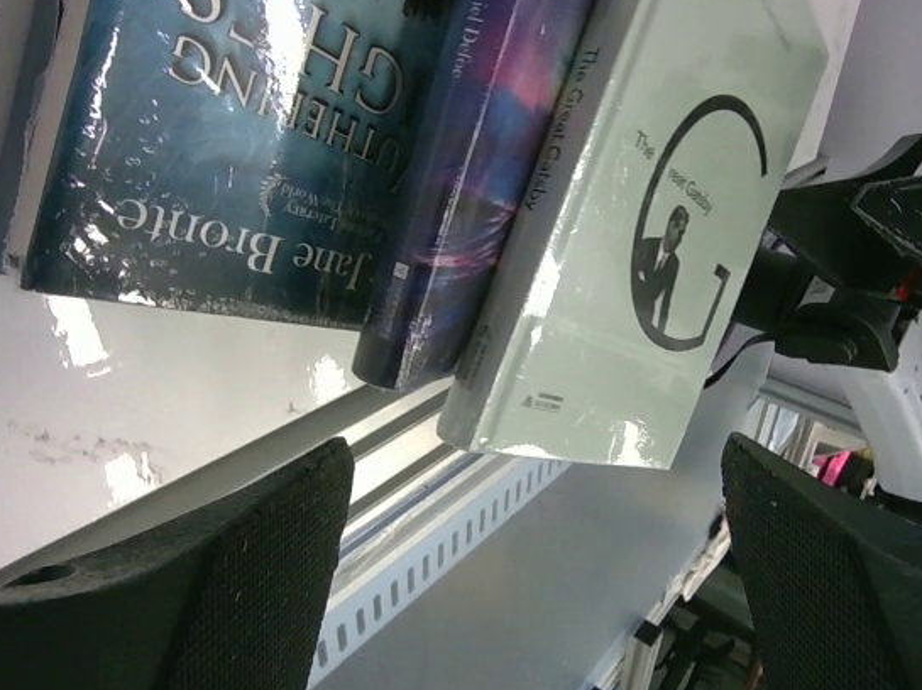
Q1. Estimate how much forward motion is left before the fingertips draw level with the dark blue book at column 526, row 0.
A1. ~98 mm

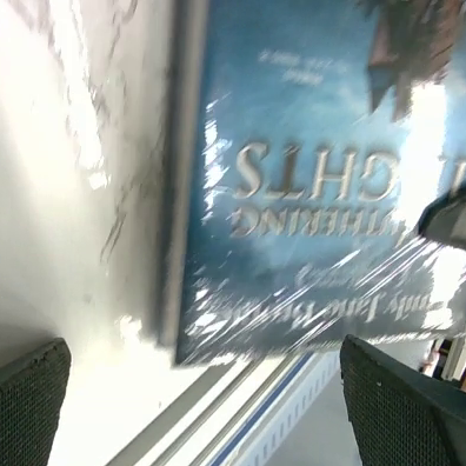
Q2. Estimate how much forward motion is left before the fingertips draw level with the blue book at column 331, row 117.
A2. ~60 mm

